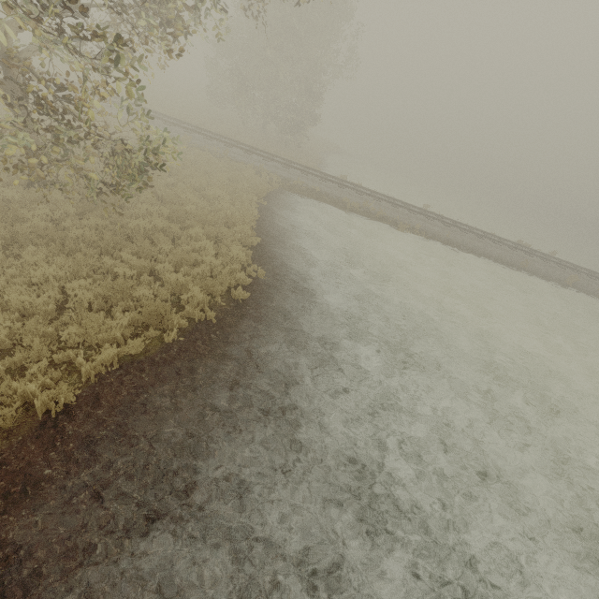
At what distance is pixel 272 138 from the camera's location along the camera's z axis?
2936 centimetres

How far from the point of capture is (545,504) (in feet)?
22.5

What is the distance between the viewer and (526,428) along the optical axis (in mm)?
8750

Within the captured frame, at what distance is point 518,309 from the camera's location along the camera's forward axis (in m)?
16.9

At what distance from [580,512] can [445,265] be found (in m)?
14.0

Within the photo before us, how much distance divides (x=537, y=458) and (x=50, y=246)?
46.0 feet

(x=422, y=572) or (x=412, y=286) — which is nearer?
(x=422, y=572)

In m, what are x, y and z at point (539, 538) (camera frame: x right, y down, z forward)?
(4.93, 4.91, 6.15)

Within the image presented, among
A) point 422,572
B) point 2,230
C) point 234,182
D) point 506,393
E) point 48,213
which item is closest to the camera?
point 422,572

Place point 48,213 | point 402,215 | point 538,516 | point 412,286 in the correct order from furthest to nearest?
point 402,215
point 412,286
point 48,213
point 538,516

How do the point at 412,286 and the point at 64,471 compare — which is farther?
the point at 412,286

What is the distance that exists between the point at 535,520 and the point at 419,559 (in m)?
3.34

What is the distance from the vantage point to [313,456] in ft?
19.3

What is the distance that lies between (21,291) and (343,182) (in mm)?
20892

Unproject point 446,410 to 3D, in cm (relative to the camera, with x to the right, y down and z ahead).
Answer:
(404, 304, 820)

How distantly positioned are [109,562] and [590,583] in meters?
8.54

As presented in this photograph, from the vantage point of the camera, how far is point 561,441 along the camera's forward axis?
881 cm

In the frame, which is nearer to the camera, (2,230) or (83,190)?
(2,230)

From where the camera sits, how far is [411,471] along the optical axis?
6367 mm

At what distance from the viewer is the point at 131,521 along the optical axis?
4.24 meters
